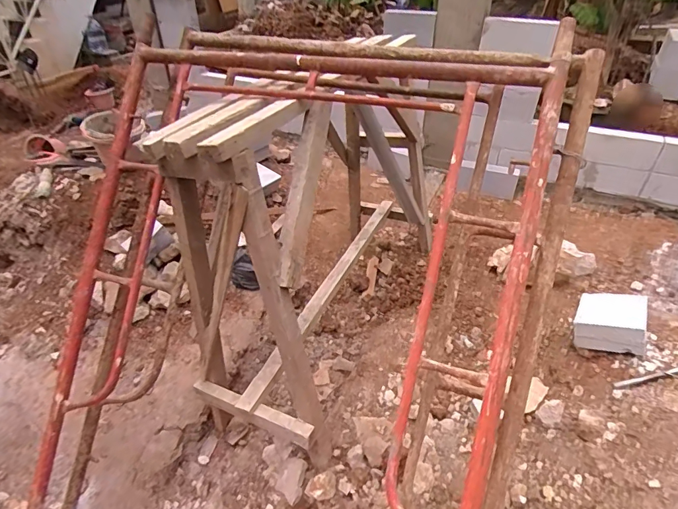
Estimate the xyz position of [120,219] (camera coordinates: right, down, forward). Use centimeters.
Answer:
(-112.4, -18.2, 217.5)

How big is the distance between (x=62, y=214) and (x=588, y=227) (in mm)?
2738

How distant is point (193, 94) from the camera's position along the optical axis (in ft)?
4.538

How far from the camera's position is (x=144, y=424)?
5.294 feet

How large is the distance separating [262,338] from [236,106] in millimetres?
1144

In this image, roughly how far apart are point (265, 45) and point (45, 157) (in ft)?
5.306

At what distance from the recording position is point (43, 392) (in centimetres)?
167.2

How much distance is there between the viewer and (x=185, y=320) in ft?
6.452

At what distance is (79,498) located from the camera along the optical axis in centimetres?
140.8

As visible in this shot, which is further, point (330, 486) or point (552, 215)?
point (330, 486)

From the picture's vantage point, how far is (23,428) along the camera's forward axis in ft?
5.217

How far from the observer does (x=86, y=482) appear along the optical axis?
57.01 inches

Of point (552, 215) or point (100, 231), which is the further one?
point (100, 231)

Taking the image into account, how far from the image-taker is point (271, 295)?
1.167 metres

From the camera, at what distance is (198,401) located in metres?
1.633

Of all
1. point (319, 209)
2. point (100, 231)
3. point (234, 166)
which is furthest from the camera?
point (319, 209)

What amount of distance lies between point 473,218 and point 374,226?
126.8 cm

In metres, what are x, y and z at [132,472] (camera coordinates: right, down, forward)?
(-0.736, 0.778, 1.506)

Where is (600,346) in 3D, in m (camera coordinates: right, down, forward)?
(0.889, 0.311, 1.437)

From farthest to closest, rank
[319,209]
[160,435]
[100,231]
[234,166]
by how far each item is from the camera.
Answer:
[319,209] > [160,435] > [100,231] > [234,166]

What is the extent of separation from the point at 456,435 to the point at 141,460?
1.138 metres

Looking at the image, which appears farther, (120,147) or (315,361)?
(315,361)

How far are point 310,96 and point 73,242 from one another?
1.706m
